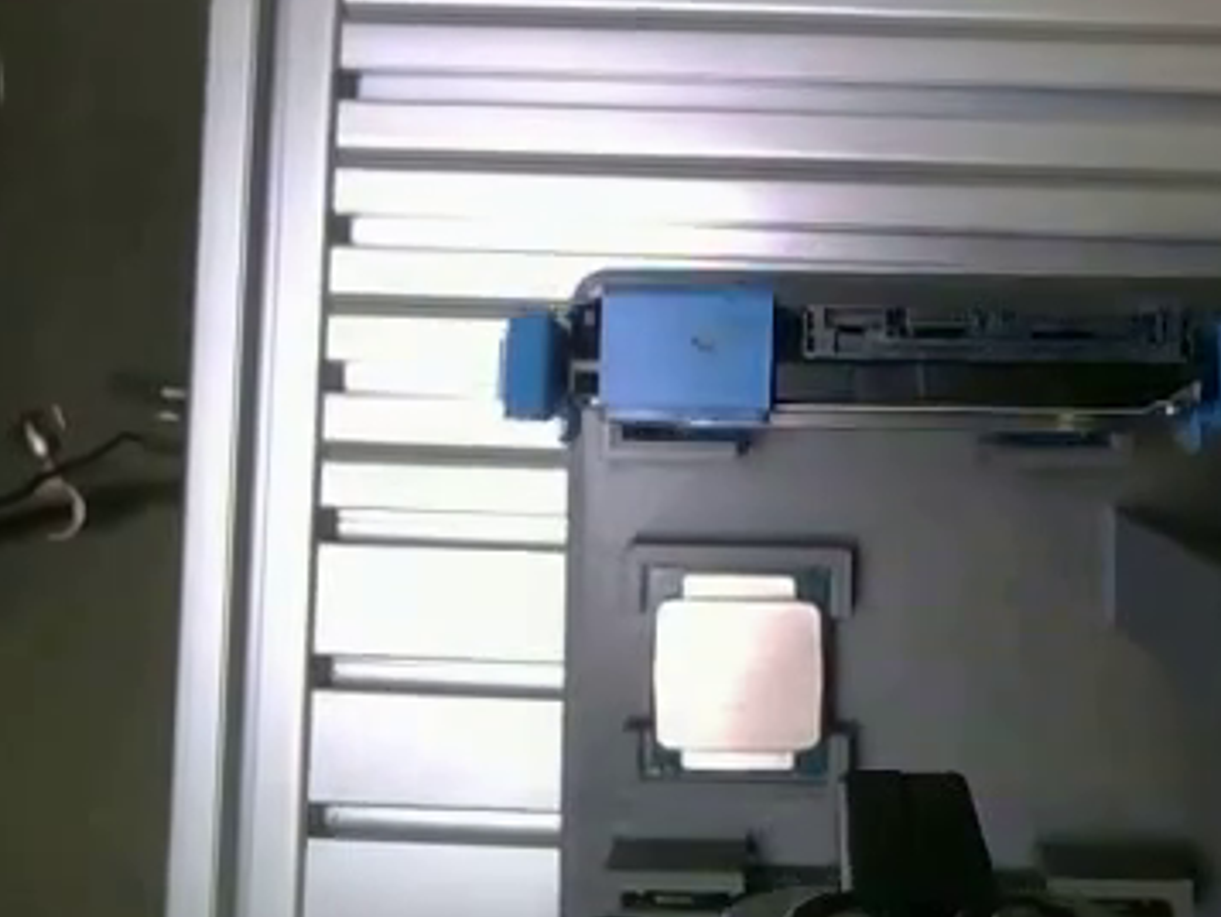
Leaving out the nearer of the chip at 740,675 and the disk to the camera, is the disk the one left?
No.
Moving the disk and the chip at 740,675 only sideways so that one eclipses the other as seen from the camera, which does the eclipsing, the disk or the chip at 740,675?
The disk.
Tearing strips off a print of this image starting at its bottom, which of the chip at 740,675 or the disk is torn away first?
The chip.
Ranked by vertical place in the image, with rank 1 nearest the top edge, which of the disk or the chip at 740,675 has the higher-numbered rank?
The chip.
